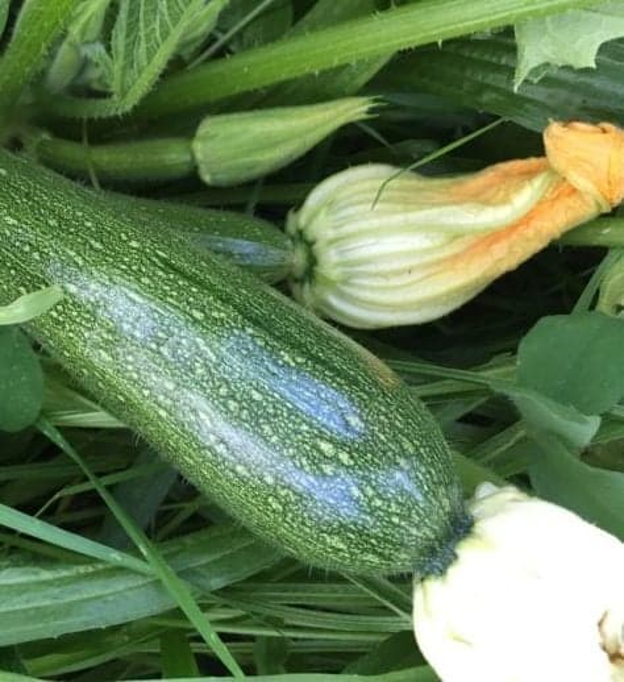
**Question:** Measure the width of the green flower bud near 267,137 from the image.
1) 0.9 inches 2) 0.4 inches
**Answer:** 1

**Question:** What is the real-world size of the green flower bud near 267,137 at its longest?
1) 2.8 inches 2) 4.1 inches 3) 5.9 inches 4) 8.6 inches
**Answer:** 1

